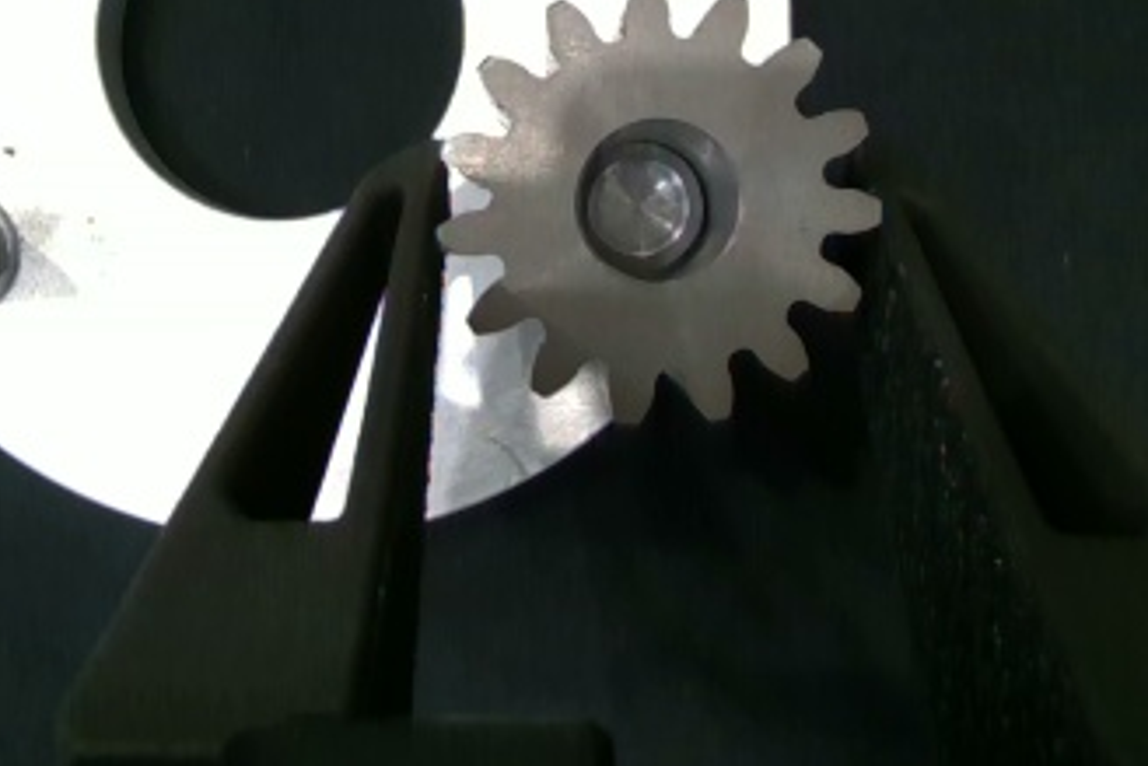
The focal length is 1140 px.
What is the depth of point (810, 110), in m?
0.159
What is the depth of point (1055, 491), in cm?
8.7
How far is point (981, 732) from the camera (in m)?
0.083
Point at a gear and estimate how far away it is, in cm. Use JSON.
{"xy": [666, 208], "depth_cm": 11.5}
